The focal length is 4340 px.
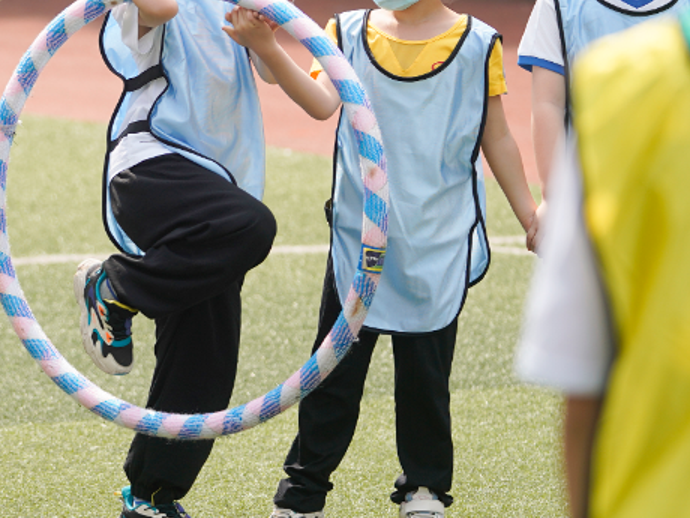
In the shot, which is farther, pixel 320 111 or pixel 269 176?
pixel 269 176

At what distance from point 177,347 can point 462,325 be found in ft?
14.5

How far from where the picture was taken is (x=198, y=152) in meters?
10.1

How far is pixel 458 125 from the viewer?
33.1 feet

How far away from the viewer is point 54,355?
33.5 ft

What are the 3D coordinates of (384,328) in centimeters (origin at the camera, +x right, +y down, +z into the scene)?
(9, 16, 1002)

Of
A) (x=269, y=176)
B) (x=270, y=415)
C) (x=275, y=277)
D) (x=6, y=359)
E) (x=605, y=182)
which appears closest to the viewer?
(x=605, y=182)

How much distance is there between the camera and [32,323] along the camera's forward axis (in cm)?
1031

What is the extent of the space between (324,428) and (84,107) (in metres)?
14.5

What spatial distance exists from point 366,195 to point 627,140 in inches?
217

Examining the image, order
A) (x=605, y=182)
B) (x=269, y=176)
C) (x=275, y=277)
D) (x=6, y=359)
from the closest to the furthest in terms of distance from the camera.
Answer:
(x=605, y=182)
(x=6, y=359)
(x=275, y=277)
(x=269, y=176)

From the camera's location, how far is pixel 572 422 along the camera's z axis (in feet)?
14.4

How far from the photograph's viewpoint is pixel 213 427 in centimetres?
973

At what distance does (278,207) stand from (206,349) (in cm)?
860

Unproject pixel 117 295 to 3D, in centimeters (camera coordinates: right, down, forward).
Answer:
(-53, 9, 1021)

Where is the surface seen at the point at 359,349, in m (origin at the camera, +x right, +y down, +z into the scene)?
(0.03, 0.21, 10.24)

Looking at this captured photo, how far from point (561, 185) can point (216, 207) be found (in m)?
5.48

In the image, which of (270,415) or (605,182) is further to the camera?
(270,415)

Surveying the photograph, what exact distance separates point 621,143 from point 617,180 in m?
0.04

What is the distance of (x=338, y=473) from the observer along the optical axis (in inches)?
447

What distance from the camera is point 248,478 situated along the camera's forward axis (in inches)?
447

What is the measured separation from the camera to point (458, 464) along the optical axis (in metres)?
11.4

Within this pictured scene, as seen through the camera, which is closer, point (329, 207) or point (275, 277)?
point (329, 207)
